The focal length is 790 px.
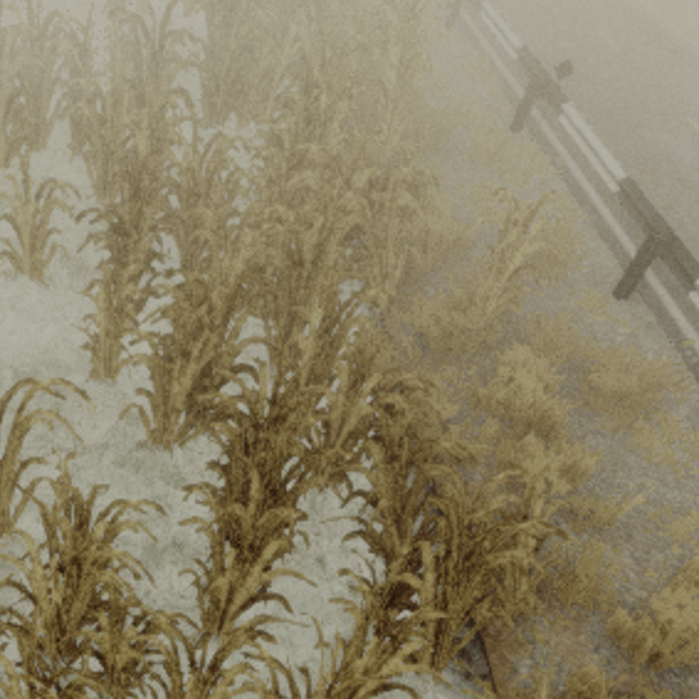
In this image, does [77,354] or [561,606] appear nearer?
[561,606]

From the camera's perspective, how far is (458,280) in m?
10.1

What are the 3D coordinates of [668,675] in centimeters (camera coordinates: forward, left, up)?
(590, -241, -250)

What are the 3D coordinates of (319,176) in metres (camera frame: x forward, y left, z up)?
(8.45, 0.35, 1.62)

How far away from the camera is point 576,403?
8523mm

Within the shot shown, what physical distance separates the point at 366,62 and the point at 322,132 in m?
2.75

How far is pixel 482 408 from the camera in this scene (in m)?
7.99

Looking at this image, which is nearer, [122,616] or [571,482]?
[122,616]

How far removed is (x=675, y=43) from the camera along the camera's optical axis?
23177 millimetres

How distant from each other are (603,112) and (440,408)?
35.7 ft

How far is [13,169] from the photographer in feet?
32.7

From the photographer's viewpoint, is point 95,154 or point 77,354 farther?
point 95,154

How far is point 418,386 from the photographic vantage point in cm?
670

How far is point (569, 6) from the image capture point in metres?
22.8

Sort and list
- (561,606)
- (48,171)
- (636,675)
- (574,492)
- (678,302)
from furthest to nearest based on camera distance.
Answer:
(678,302) > (48,171) > (574,492) > (561,606) > (636,675)

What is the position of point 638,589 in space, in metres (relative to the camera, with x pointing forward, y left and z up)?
(6.58, -2.39, -2.03)

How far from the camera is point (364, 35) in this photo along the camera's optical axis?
11891 mm

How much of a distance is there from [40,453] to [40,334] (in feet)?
5.35

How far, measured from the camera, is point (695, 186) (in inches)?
567

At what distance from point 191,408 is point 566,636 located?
361 centimetres

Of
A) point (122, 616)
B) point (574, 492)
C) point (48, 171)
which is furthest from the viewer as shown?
point (48, 171)

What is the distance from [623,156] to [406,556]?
1117cm

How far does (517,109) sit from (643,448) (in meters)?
8.06
